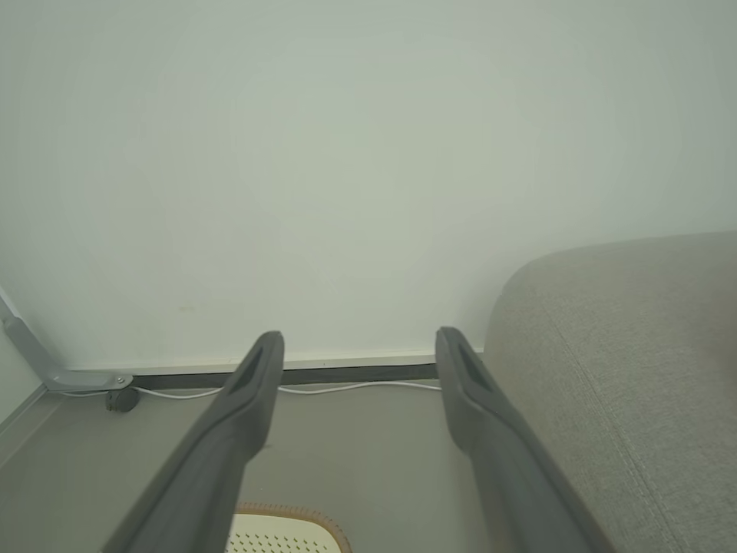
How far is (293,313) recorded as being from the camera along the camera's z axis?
74.9 cm

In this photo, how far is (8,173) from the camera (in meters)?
0.629

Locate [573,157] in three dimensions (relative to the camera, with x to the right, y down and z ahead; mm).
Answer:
(297, -172, 574)

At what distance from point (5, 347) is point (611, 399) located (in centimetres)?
106.8

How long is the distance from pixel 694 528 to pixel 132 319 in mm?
900

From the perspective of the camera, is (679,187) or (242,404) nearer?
(242,404)

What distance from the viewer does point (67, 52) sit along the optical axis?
0.532m

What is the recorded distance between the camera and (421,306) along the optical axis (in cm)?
72.3

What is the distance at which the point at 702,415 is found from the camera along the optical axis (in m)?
0.236

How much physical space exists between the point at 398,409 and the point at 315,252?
35.1cm

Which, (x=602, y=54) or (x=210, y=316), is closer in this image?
(x=602, y=54)

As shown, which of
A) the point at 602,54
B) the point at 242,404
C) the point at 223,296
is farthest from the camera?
the point at 223,296

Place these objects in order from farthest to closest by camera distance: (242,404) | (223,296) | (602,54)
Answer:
(223,296), (602,54), (242,404)

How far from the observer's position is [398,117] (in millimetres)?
560

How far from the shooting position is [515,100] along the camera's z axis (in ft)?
1.770

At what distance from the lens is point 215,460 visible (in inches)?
2.64

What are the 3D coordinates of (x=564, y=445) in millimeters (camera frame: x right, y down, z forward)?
(153, 132, 292)

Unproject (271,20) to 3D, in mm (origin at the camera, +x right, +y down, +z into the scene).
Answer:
(-128, -332, 506)

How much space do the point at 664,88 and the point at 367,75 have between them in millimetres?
394

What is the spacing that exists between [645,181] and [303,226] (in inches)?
20.94

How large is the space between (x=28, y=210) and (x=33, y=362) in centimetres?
36.2

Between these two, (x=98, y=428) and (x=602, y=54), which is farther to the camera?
(x=98, y=428)

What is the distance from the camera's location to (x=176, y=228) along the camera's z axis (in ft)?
2.190
